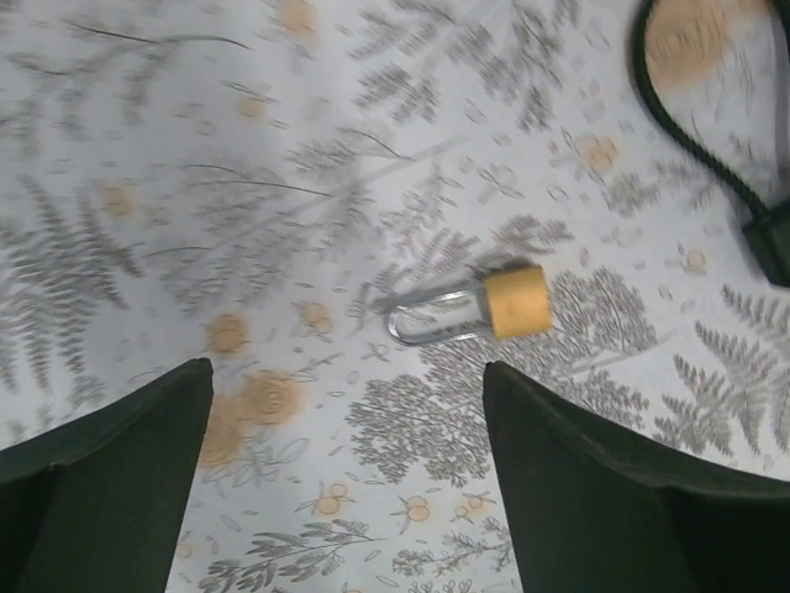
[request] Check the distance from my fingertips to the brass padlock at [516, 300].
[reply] That's about 0.113 meters.
